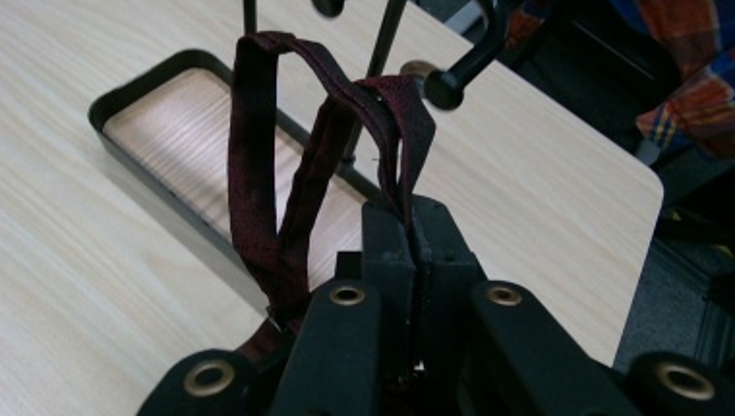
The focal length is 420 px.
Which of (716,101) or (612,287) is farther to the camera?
(716,101)

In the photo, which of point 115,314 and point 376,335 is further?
point 115,314

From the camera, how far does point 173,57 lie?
30.2 cm

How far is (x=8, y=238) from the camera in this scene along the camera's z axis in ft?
0.82

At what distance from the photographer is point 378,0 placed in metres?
0.42

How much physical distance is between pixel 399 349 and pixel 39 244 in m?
0.27

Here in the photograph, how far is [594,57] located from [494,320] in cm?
108.2

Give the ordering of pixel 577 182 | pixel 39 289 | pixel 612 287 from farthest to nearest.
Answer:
pixel 577 182, pixel 612 287, pixel 39 289

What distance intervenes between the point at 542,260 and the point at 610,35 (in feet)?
2.67

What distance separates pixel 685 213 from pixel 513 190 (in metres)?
1.26

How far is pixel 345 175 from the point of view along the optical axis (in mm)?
305

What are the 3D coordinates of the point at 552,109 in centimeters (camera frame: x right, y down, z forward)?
(18.5, -9.9, 42.1)

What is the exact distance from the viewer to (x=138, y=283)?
25.8 centimetres

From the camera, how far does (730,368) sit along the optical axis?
1.05 metres

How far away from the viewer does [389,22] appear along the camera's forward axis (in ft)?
0.63

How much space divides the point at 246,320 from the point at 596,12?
1019mm

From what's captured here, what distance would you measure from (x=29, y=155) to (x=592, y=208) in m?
0.44

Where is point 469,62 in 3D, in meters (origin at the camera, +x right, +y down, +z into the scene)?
(0.031, -0.045, 0.129)

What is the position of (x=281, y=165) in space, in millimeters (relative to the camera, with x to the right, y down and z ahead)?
(-64, -31, 309)

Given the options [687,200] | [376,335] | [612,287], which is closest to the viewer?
[376,335]

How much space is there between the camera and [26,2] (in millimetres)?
325

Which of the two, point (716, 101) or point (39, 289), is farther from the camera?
point (716, 101)

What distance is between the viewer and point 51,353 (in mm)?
231
